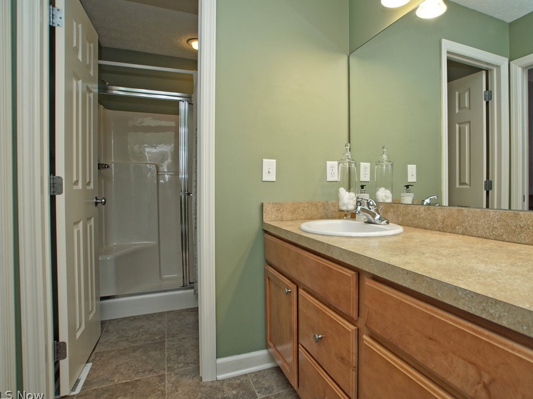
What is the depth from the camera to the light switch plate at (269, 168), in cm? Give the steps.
Opposite edges: (269, 159), (269, 181)
True size across the line of sight ≈ 12.2 cm
Size in the image = 181 − 159 = 22 px
Focal length ≈ 280 px
Distance from the camera = focal length × true size / size in the image = 280 × 12.2 / 22 = 155.3 cm
